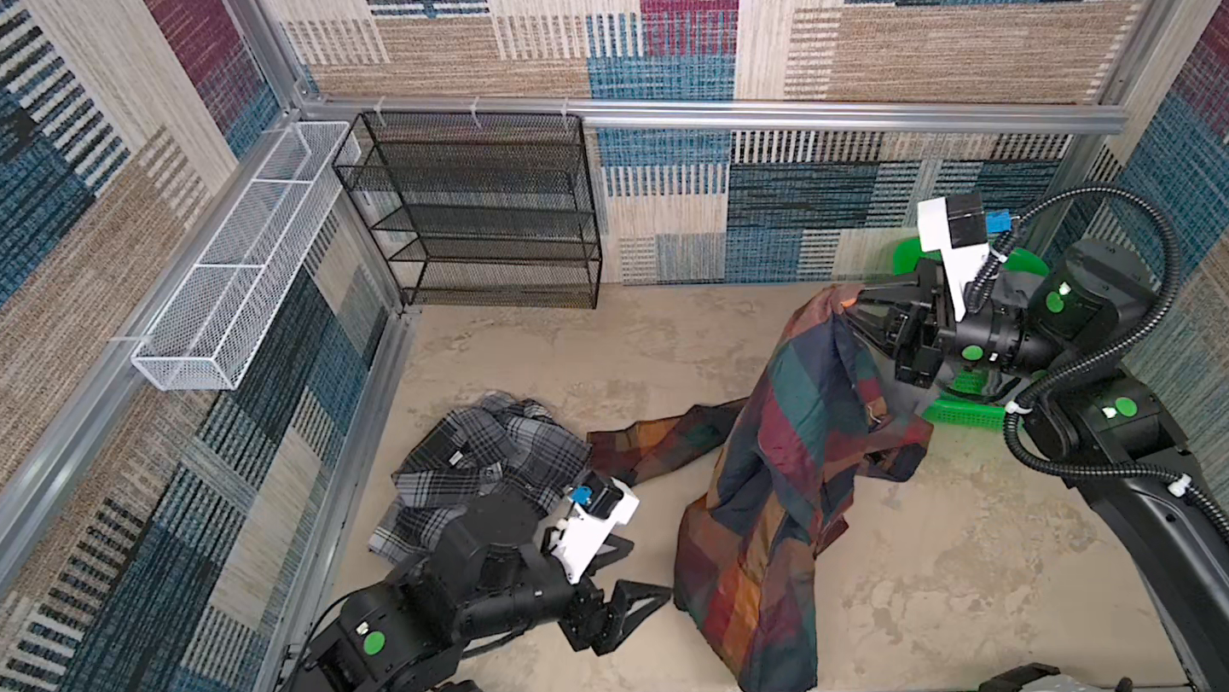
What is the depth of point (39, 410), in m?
0.573
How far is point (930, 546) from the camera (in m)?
0.912
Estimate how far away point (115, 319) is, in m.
0.651
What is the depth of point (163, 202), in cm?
71.6
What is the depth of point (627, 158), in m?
1.066
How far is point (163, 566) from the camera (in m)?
0.709
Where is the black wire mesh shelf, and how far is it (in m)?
(462, 209), 1.131 m
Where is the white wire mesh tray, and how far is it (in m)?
(211, 332), 0.717 m
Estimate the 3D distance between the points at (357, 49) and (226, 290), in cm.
38.7
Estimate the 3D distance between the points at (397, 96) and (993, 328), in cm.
87.3
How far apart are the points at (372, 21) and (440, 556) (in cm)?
74.8
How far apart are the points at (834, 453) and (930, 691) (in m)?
0.365
